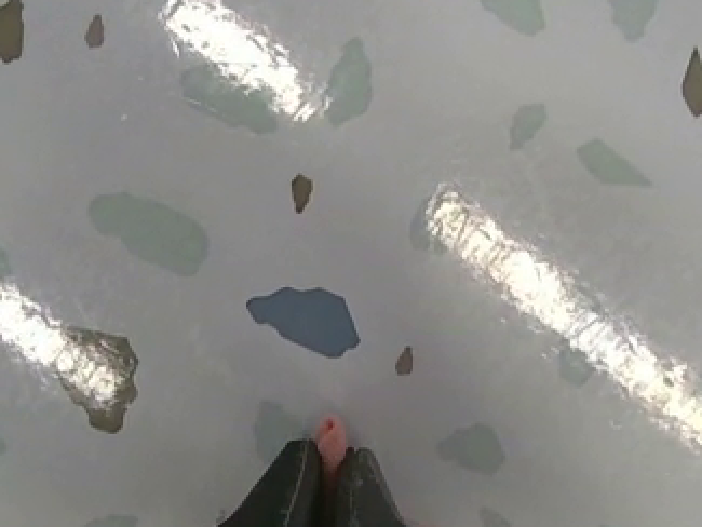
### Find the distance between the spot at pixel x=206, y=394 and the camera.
14.9 cm

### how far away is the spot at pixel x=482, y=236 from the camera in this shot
14.5 cm

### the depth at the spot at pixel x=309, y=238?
14.6 cm

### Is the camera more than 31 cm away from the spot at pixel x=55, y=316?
No

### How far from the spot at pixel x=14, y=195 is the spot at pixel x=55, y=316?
2.2 cm

